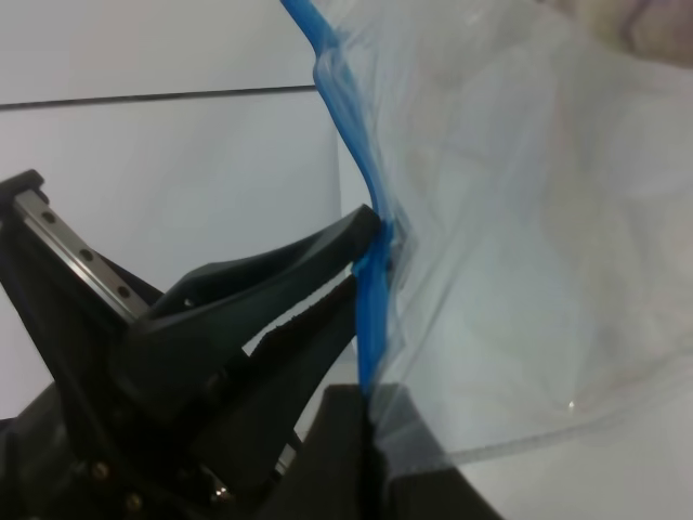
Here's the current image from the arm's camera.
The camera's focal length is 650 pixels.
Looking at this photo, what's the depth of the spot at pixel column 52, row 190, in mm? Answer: roughly 728 millimeters
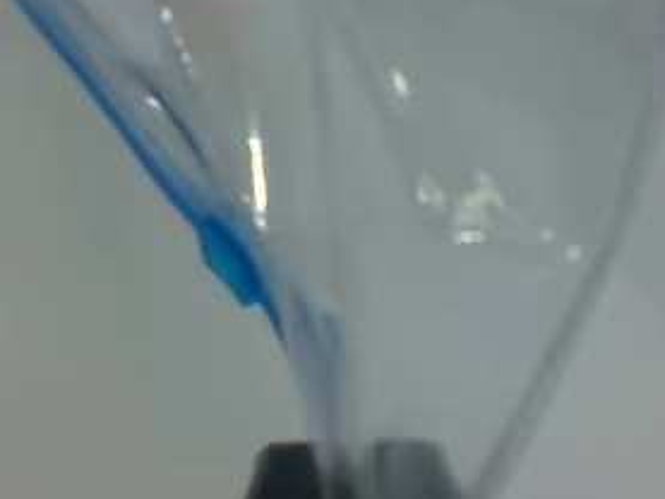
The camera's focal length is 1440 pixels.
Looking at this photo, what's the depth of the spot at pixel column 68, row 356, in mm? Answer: roughly 360 millimeters
